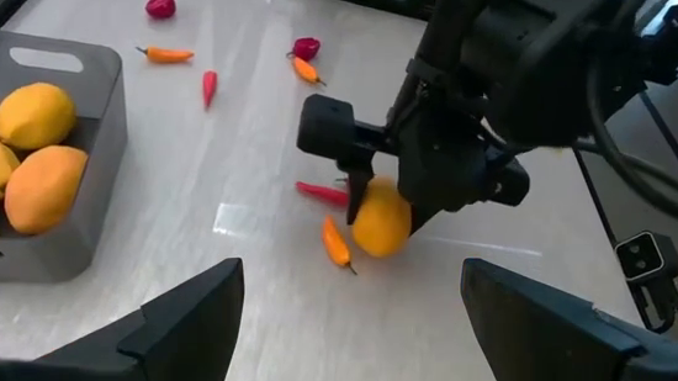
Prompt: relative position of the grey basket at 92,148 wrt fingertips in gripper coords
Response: left by 175 mm, up by 2 mm, forward by 190 mm

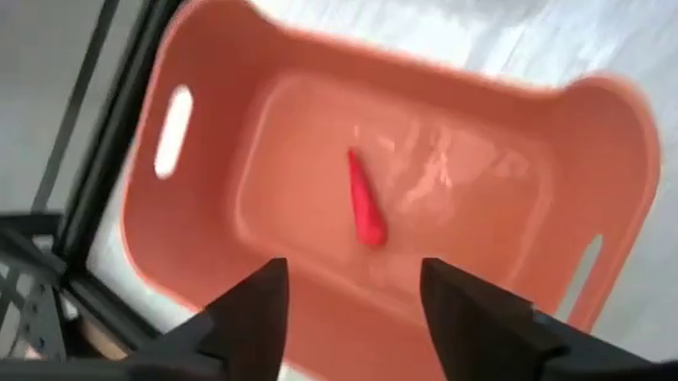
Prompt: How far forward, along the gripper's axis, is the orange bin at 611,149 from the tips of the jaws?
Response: 43 mm

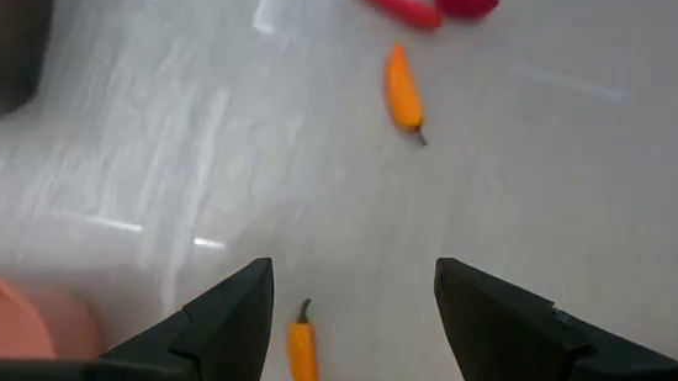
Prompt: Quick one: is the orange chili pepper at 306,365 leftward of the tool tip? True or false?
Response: true

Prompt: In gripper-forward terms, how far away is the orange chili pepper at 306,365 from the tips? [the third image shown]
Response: 74 mm

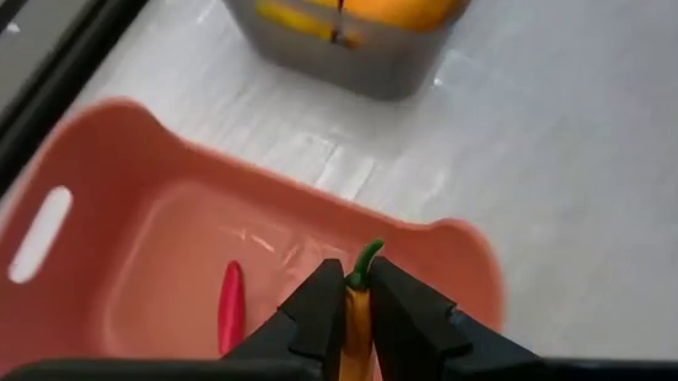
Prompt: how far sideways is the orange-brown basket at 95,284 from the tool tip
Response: left by 138 mm

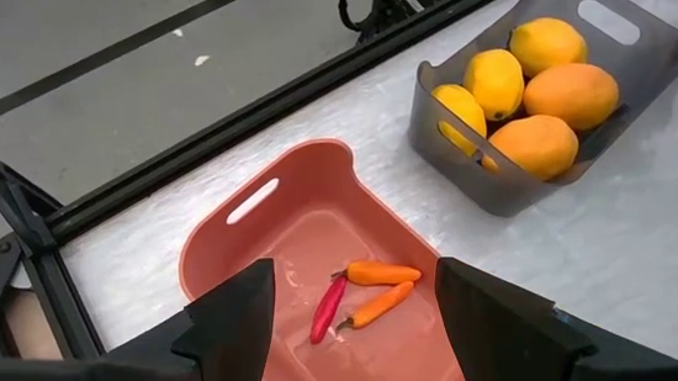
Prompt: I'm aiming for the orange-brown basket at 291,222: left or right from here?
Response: left

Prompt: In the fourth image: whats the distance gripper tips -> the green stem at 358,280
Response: 14 mm

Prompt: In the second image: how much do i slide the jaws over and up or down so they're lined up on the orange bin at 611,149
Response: right by 93 mm, up by 29 mm

